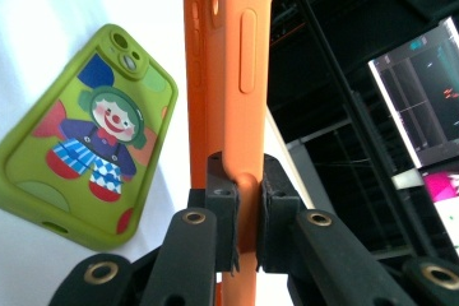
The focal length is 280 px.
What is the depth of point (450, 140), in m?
1.196
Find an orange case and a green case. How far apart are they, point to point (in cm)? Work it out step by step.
Orange case: pixel (227, 23), depth ≈ 6.8 cm
Green case: pixel (66, 171), depth ≈ 13.5 cm
Difference in the image plane ≈ 8.5 cm
Depth difference = 13.5 - 6.8 = 6.7 cm
Distance = sqrt(difference in the image plane^2 + depth difference^2) = sqrt(8.5^2 + 6.7^2) = 10.8 cm
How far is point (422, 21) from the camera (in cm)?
111.8
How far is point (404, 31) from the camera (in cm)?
114.5
